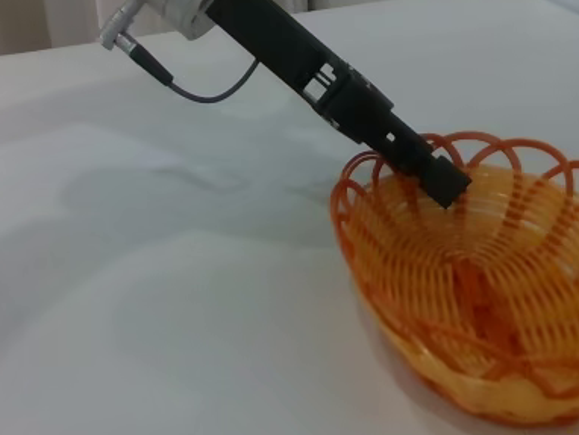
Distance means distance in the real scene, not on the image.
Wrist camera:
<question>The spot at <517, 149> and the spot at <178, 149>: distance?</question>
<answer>20.2 centimeters</answer>
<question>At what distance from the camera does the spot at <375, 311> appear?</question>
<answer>34.1 centimeters</answer>
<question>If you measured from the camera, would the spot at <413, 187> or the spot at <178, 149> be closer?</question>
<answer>The spot at <413, 187></answer>
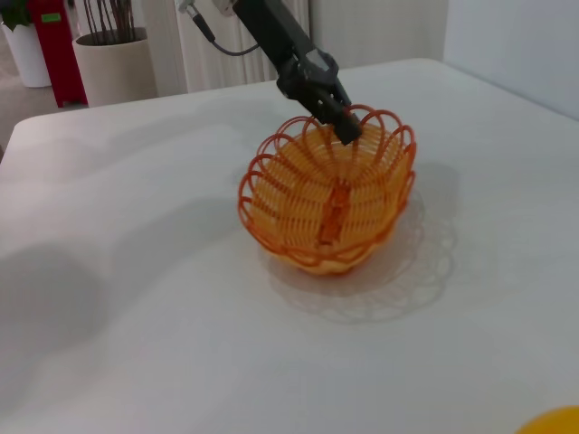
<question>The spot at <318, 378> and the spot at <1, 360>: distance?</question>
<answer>19.0 centimeters</answer>
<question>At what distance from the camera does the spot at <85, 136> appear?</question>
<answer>64.6 centimeters</answer>
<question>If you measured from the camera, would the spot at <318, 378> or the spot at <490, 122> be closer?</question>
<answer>The spot at <318, 378></answer>
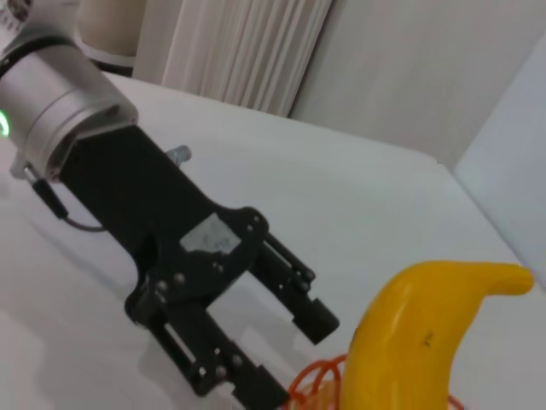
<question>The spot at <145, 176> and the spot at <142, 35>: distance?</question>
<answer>155.4 centimeters</answer>
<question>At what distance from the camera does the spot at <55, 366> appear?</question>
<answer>26.3 centimeters</answer>
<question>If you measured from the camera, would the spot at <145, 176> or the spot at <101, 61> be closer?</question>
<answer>The spot at <145, 176></answer>
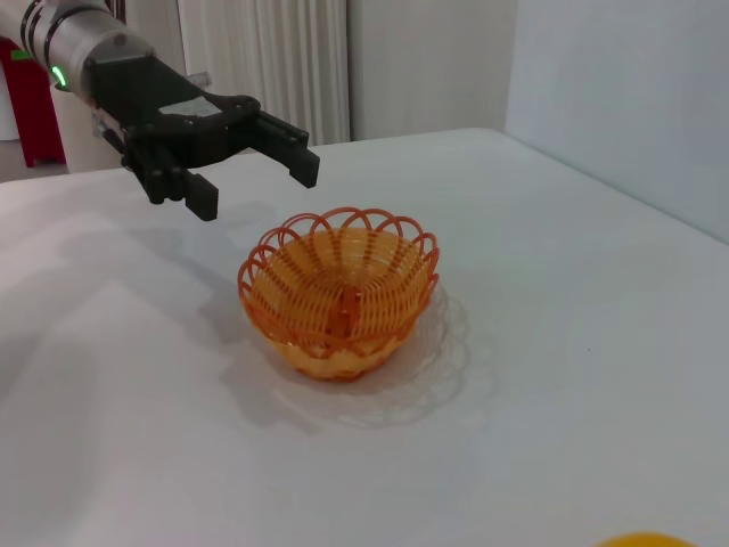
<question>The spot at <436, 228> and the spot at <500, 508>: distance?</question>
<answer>32.5 centimeters</answer>
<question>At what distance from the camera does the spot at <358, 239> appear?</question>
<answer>49.3 centimeters</answer>
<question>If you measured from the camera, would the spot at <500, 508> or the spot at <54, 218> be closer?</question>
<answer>The spot at <500, 508></answer>
